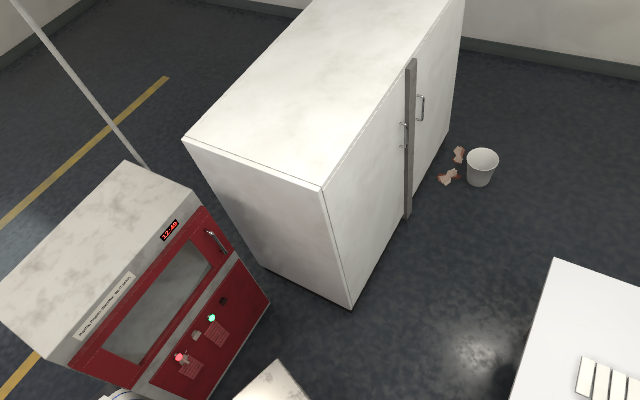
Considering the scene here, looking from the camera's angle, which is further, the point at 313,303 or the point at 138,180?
the point at 313,303

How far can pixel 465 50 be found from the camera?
3.643 meters

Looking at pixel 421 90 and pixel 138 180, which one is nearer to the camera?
pixel 138 180

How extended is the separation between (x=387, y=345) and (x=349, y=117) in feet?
4.453

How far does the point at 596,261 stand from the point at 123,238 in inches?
98.28

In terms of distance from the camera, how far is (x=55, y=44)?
495.2 cm

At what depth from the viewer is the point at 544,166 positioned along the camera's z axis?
9.175 feet

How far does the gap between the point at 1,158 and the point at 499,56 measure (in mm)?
4648

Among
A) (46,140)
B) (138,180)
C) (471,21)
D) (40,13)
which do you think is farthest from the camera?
(40,13)

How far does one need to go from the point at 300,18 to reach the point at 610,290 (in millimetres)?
1819

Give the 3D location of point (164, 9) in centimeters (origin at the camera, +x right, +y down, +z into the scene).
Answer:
(-192.3, -235.6, 502.0)

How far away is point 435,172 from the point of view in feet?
9.569

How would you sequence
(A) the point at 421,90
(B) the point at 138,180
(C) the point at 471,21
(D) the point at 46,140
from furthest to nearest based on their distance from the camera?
(D) the point at 46,140, (C) the point at 471,21, (A) the point at 421,90, (B) the point at 138,180

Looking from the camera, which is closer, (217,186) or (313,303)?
(217,186)

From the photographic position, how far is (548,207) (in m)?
2.611

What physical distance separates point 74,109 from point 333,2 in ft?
10.612

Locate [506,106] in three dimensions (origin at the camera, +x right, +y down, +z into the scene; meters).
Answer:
(1.458, -0.731, 3.173)

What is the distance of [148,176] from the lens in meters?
1.654

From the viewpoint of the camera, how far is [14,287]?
1.439m

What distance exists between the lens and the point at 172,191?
158.4 cm

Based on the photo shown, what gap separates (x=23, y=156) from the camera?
378.9 cm

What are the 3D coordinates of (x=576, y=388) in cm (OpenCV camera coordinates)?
(85.5, 62.9, 135.4)

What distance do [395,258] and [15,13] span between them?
17.182 ft
